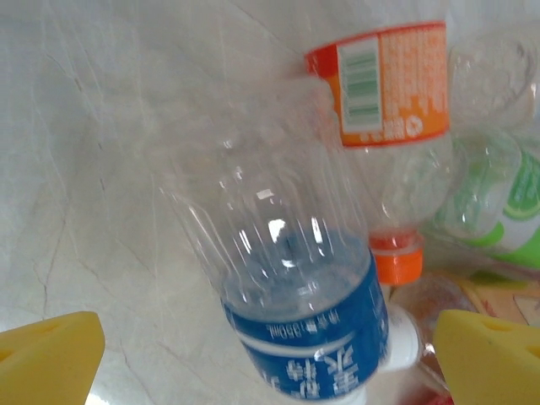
[request] Does the orange cap located at (398, 253) lie left or right of the jaws?
[reply] right
[request] How far must I push the gripper forward so the fingertips line up with the orange cap located at (398, 253) in millimetres?
[reply] approximately 61 millimetres
